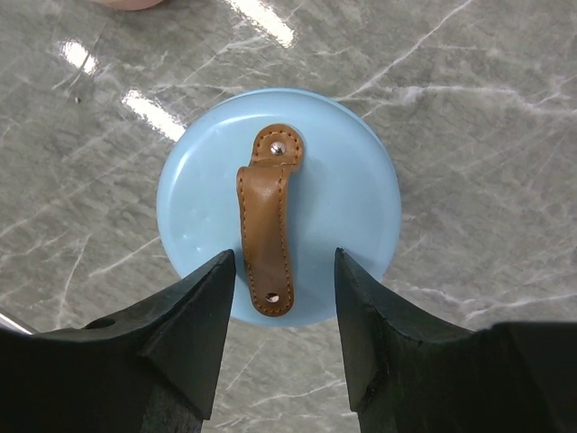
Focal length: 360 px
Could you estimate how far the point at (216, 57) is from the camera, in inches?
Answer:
~11.3 inches.
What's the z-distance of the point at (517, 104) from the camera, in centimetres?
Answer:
~27.8 centimetres.
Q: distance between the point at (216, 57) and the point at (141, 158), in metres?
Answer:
~0.112 metres.
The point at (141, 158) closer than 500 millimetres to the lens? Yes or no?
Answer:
Yes.
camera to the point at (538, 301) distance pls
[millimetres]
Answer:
~331 millimetres.
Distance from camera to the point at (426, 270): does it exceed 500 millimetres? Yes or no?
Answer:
No.
